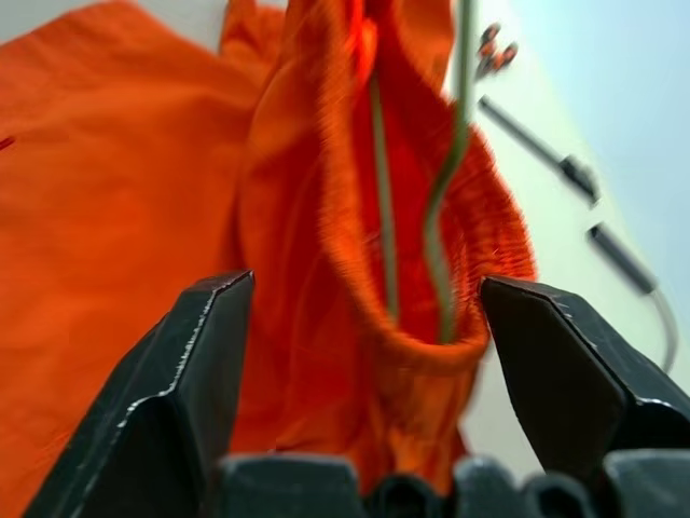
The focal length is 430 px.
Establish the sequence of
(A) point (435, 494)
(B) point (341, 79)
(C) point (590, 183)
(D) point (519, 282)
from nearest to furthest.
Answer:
(A) point (435, 494) → (D) point (519, 282) → (B) point (341, 79) → (C) point (590, 183)

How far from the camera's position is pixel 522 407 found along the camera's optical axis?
8.4cm

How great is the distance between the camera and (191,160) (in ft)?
0.793

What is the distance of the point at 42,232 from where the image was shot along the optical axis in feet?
0.614

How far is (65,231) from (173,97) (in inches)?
4.14

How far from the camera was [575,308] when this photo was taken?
73 mm

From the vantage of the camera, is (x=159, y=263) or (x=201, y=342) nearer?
(x=201, y=342)

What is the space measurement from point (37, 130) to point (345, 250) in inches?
7.91

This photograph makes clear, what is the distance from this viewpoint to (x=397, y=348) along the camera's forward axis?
0.282ft

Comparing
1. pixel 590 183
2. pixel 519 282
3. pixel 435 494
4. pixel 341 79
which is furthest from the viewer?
pixel 590 183

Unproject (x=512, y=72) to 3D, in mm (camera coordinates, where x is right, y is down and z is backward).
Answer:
(218, -233, -529)

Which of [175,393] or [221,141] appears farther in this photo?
[221,141]

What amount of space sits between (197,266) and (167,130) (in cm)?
8.4

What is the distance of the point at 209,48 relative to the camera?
0.279 metres

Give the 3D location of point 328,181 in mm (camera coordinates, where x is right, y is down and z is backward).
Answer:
(-3, -18, -102)

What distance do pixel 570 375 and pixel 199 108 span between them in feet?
0.814

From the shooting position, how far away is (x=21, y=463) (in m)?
0.153

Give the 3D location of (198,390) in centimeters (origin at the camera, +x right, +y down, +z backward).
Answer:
(-2.1, 2.0, -6.3)

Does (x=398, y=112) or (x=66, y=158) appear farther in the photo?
(x=66, y=158)

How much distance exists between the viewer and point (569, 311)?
7.2 cm

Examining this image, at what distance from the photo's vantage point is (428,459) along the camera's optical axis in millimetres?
97

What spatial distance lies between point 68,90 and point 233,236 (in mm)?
120

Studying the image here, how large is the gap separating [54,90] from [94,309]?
5.01 inches
